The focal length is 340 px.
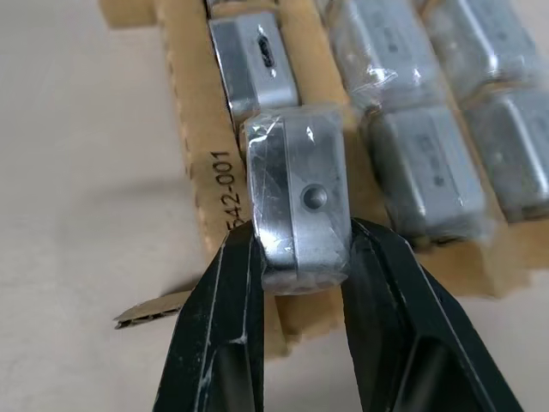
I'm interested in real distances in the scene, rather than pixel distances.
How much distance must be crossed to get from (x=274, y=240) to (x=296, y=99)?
6.2cm

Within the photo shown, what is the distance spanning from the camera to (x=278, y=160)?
8.3 centimetres

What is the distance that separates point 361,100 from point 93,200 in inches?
4.39

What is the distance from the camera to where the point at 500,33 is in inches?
5.08

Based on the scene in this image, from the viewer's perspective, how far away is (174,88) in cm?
12.1

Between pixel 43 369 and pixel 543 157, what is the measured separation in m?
0.191

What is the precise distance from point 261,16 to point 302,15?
20 millimetres

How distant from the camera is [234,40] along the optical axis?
0.124 m

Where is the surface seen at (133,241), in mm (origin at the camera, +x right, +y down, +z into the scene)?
(-54, 15, 135)

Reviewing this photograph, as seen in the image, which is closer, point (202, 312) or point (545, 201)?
point (202, 312)

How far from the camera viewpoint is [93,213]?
0.447 feet

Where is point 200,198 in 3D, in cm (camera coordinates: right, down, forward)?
(-2.2, -0.2, 11.0)

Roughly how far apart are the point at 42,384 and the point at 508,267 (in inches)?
6.51

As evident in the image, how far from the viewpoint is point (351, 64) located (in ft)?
0.409

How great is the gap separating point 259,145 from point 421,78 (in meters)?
0.073

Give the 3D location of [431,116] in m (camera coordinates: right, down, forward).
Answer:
(0.055, -0.030, 0.115)

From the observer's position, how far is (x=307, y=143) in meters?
0.083

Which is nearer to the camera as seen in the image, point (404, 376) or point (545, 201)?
point (404, 376)

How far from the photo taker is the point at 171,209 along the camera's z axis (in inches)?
5.52

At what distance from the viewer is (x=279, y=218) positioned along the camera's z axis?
81 mm

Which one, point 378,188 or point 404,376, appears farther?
point 378,188
